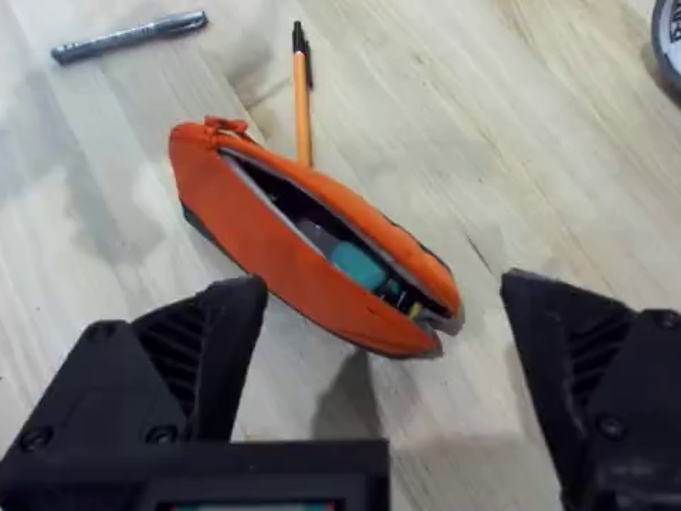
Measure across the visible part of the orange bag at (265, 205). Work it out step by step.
Actual size: about 22.0 cm
Edge pixels: (171, 135), (433, 332)
Size in pixels = sqrt((433 - 171)^2 + (332 - 135)^2) = 328 px
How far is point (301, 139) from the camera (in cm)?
41.6
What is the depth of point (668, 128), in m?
0.399
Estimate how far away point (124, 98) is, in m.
0.452
